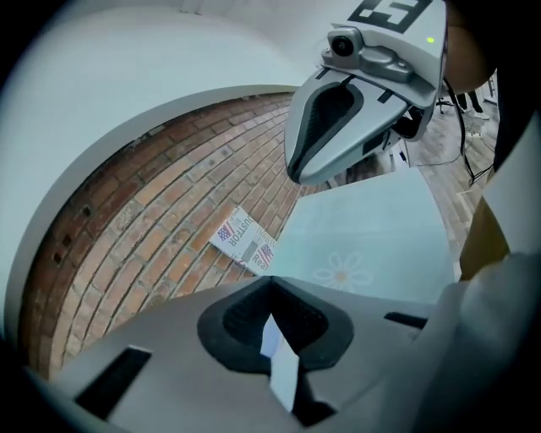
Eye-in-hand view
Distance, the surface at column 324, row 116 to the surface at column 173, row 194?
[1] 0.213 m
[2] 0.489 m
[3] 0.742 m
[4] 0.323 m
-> [2]
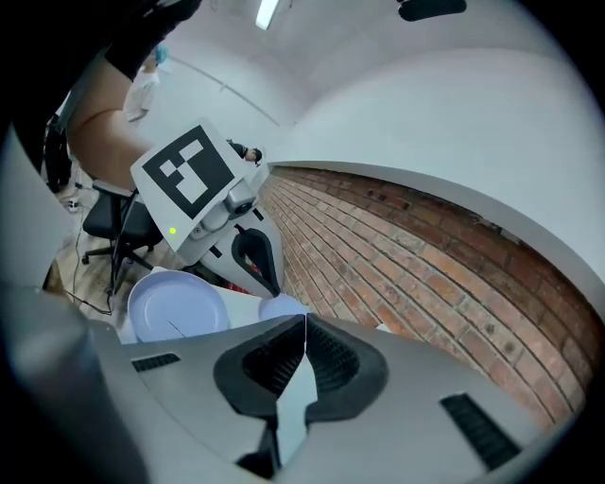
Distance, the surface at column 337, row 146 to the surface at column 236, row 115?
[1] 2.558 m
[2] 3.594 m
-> [1]
